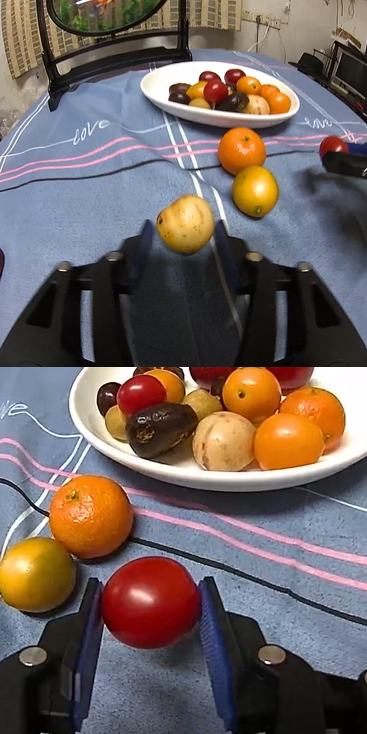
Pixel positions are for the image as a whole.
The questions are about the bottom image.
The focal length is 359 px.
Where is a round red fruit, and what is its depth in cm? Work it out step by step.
Position in the image: (150, 601)
Endpoints: (136, 559), (164, 647)
Size in pixels = sqrt((164 - 136)**2 + (647 - 559)**2) = 92 px
True size ~ 3.1 cm
Depth = focal length * true size / size in pixels = 359 * 3.1 / 92 = 12.1 cm
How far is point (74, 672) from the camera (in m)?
0.074
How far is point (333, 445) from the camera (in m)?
0.198
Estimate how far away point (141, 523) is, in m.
0.205
